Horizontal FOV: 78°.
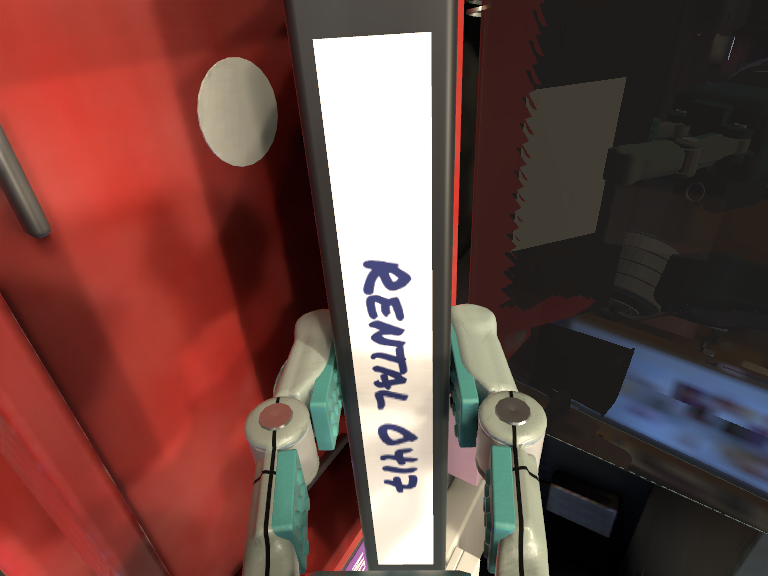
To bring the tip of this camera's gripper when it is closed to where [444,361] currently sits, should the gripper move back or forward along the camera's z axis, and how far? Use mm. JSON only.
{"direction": "back", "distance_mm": 18}

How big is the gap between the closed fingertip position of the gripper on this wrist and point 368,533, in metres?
0.06

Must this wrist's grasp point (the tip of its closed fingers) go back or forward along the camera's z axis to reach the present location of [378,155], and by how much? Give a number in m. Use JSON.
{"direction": "back", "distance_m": 0.042}

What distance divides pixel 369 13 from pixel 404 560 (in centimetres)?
14.5

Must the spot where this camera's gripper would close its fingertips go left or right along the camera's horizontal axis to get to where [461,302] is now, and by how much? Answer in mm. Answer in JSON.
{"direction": "right", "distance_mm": 74}

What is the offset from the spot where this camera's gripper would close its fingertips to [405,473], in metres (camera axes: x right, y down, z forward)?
(0.003, 0.030, 0.002)

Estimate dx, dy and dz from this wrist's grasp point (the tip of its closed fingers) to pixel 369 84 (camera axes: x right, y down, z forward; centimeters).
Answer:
(-0.5, -4.8, -4.8)

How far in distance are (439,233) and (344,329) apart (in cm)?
2.9

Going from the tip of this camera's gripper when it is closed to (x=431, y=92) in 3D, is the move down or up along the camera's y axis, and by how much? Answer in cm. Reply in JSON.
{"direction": "up", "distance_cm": 4.7}

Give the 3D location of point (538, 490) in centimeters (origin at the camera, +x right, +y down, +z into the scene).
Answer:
(2.7, 3.5, 8.1)

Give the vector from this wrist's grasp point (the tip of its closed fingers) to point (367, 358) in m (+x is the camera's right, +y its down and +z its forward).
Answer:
(-0.006, -0.002, -0.018)

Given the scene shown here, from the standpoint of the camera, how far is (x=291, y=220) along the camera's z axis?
157mm

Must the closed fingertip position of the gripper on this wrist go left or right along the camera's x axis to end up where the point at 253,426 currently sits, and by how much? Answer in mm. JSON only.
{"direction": "left", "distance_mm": 28}

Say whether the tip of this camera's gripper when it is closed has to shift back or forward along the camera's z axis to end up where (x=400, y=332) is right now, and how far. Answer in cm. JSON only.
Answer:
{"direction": "back", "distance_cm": 2.2}

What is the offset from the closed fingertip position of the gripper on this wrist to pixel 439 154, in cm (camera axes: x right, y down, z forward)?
(0.6, -3.9, -4.2)

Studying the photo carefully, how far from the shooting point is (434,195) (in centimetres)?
8.0

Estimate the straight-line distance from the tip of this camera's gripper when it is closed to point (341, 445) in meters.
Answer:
0.11

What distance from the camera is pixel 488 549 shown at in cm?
8.1

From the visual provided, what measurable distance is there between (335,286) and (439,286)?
2.0 cm

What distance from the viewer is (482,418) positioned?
9.1 cm
